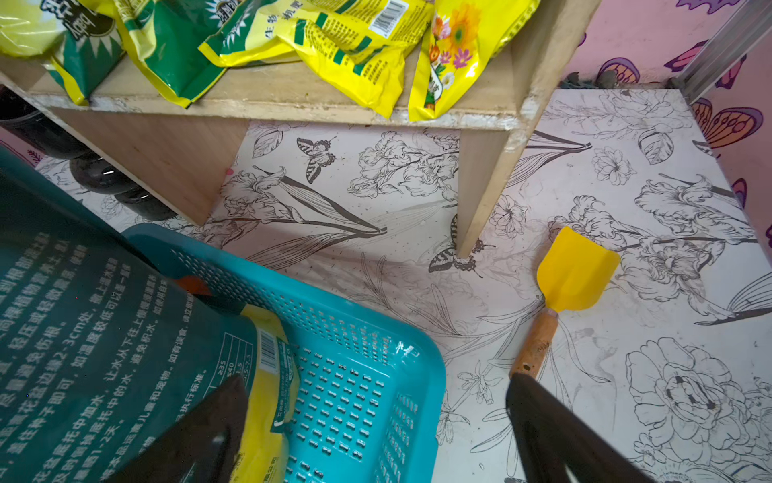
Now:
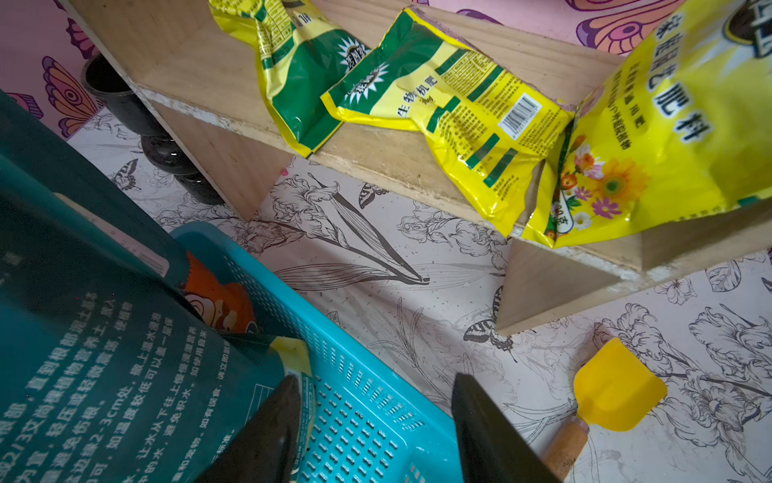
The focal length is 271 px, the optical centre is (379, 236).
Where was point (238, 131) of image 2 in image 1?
[136, 109]
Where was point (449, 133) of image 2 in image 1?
[314, 39]
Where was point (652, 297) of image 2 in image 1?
[597, 186]
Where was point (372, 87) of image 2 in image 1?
[242, 24]
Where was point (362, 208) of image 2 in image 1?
[311, 183]
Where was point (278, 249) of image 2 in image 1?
[236, 242]
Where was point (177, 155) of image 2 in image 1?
[110, 174]
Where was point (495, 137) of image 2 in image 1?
[367, 39]
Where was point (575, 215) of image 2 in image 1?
[443, 78]
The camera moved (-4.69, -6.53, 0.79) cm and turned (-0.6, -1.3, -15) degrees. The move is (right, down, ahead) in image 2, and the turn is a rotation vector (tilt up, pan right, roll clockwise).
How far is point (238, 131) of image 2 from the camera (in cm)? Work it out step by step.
In image 1: (136, 109)
Lens distortion: small, but non-square pixels can throw off triangulation
Depth by eye: about 20.7 cm
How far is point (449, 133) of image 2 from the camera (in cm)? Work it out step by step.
In image 1: (314, 39)
Lens distortion: small, but non-square pixels can throw off triangulation
Depth by eye: about 16.1 cm
